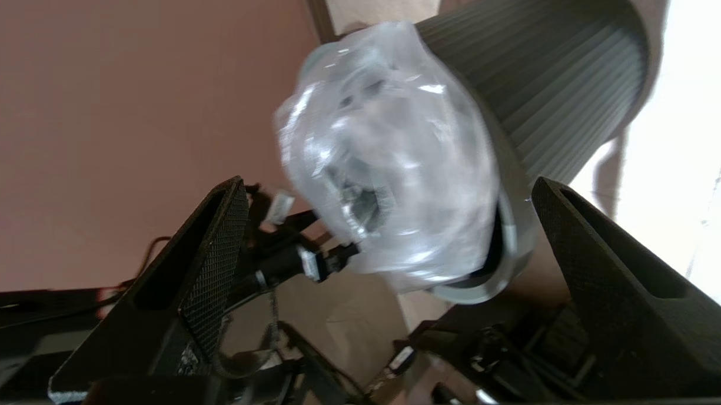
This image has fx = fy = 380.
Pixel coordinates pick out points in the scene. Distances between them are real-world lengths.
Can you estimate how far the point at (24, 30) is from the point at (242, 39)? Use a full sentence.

The real-world distance between the point at (242, 39) and the point at (24, 30) is approximately 0.286 metres.

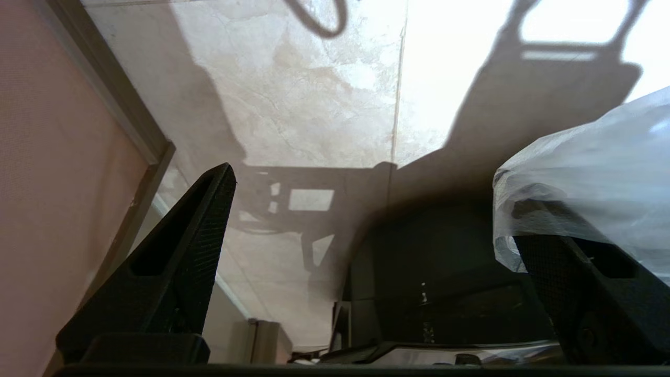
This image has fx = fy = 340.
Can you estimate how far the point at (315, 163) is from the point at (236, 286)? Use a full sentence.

The real-world distance between the point at (236, 286) and the point at (315, 163) is approximately 0.447 metres.

